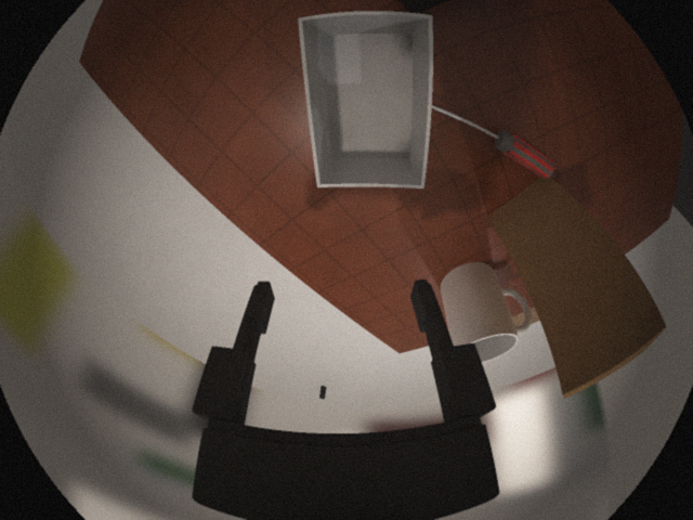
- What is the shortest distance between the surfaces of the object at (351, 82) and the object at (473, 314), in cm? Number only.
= 15.3
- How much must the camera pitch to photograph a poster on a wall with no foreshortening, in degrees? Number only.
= 46
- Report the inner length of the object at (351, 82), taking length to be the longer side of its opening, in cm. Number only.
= 11.1
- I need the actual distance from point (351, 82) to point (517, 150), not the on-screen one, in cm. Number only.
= 14.9
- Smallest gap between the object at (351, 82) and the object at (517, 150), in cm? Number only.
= 0.4
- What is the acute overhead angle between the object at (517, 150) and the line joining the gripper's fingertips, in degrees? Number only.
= 12
